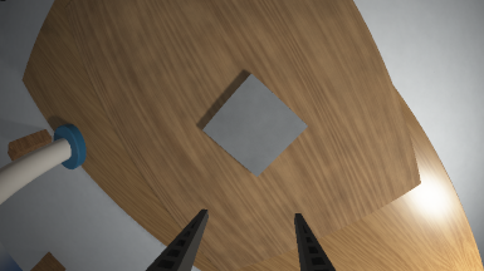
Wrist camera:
- In the image, to point at the tile, up or down for the end effector?
- Up
- Could you estimate how far the spot at pixel (317, 59) is from the fingertips of the gripper?
- 227 millimetres
- How deep is the tile relative to the fingertips, in the gripper's pointing direction?
- 168 millimetres
- Left or right of the gripper: the spot at pixel (154, 52)?
- Left
- How much farther forward along the gripper's pointing direction is the spot at pixel (154, 52) than the fingertips?
- 177 millimetres
- does the gripper need to shift left to line up with the spot at pixel (284, 171)
True or false?
- False
- Determine if the end effector, advanced 200 millimetres along its pointing direction, would still be short of the spot at pixel (284, 171). True or false?
- False
